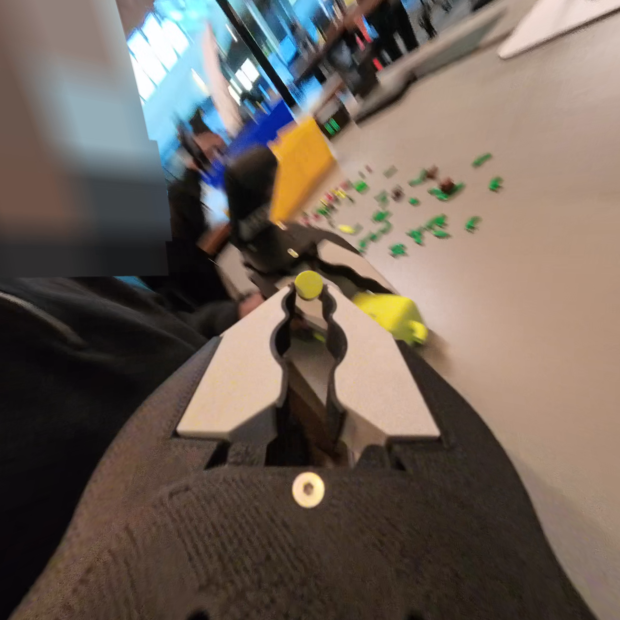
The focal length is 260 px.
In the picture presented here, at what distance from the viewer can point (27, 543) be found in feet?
0.467

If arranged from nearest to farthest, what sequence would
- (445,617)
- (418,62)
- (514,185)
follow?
(445,617), (514,185), (418,62)

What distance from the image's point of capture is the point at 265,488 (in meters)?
0.050

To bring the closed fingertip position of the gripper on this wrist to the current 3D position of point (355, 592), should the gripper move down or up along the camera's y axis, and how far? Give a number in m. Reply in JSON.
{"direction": "down", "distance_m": 0.056}

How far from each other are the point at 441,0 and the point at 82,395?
399.5 centimetres

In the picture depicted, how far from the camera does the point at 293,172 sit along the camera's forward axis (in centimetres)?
61.0

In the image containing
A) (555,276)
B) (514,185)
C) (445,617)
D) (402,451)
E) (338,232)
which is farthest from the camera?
(338,232)

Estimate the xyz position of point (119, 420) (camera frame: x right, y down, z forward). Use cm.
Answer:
(-16.9, 9.8, 23.2)

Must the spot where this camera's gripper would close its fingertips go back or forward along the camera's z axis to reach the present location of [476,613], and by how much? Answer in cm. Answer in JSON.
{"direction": "back", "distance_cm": 11.6}

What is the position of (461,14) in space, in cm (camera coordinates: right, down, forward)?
(139.4, -272.1, 239.1)

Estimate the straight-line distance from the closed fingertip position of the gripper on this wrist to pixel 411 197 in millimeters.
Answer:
268

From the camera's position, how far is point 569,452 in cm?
13.1

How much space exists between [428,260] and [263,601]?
276 mm

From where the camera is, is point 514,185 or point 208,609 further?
point 514,185

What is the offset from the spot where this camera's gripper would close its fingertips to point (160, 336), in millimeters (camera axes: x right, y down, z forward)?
(-161, 43, 128)

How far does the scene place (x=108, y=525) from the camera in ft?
0.158

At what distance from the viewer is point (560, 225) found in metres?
0.195

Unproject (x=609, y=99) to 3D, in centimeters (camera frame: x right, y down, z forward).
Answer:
(26.0, -18.2, 22.6)

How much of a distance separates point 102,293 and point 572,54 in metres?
0.574

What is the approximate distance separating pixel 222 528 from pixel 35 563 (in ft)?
0.624

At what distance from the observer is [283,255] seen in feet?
0.827

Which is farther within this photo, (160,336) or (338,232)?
(338,232)

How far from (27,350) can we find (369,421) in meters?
0.271

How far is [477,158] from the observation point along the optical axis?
292 millimetres

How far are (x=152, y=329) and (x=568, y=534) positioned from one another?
1.100 feet

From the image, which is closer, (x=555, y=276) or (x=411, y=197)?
(x=555, y=276)

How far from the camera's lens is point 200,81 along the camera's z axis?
4.392 m
